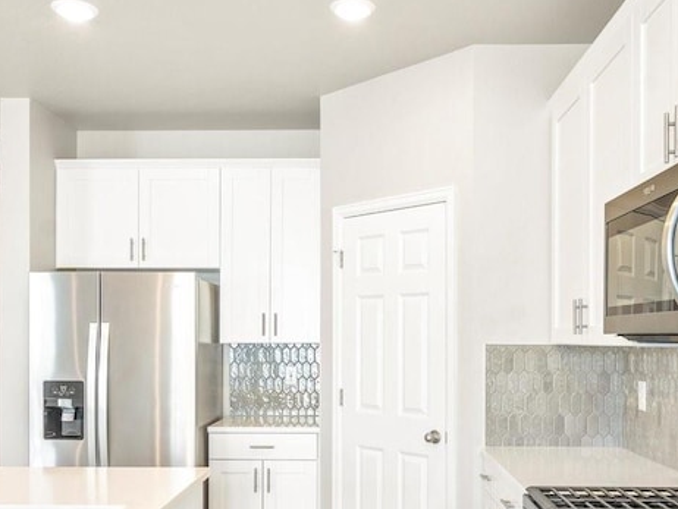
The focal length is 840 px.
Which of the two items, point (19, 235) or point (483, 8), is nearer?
point (483, 8)

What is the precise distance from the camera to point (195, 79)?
14.3ft

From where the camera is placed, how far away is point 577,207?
10.3 ft

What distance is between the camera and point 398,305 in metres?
4.01

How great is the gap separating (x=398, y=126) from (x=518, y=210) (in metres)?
0.77

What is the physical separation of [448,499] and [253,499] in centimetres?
126

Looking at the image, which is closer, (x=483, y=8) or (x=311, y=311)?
(x=483, y=8)

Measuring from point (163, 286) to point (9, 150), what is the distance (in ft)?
3.89

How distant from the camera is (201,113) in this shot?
498cm

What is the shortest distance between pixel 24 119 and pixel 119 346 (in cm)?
137

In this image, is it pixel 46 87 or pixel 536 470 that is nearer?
pixel 536 470

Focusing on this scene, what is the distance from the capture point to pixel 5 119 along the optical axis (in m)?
4.75

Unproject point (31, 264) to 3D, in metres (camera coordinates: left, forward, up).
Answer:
(1.68, 4.62, -0.07)

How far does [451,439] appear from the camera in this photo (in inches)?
144

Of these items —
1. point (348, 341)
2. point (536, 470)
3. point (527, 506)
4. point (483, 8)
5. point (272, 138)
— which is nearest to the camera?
point (527, 506)

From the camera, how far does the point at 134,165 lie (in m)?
4.94

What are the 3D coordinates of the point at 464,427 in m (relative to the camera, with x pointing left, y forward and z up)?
(-0.56, 3.66, -0.77)

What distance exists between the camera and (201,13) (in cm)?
353

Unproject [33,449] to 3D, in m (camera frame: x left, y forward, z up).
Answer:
(1.63, 4.40, -1.04)

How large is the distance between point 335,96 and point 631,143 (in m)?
2.26

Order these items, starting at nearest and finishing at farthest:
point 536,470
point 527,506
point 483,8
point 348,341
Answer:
point 527,506
point 536,470
point 483,8
point 348,341

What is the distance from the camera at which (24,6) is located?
3.48 meters

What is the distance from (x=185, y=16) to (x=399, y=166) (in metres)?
1.20
